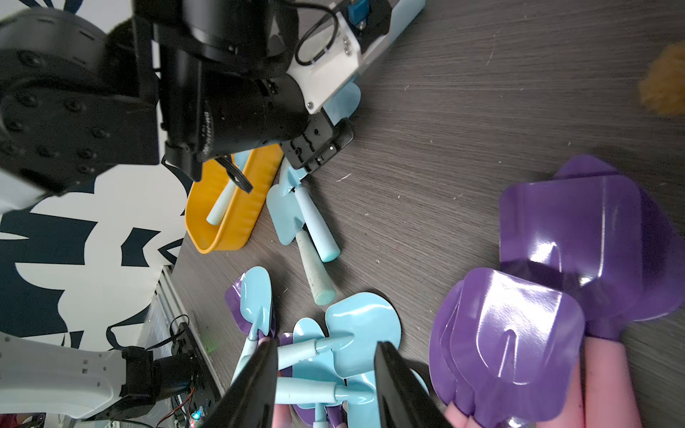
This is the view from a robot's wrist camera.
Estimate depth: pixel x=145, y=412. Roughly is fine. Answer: I'd say 39 cm.
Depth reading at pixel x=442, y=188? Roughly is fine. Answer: I'd say 24 cm.
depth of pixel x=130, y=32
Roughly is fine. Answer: Somewhere near 13 cm.
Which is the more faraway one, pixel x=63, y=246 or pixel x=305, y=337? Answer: It would be pixel x=63, y=246.
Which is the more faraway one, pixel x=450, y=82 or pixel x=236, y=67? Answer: Pixel x=450, y=82 is deeper.
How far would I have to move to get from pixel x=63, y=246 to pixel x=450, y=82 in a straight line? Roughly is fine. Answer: Approximately 77 cm.
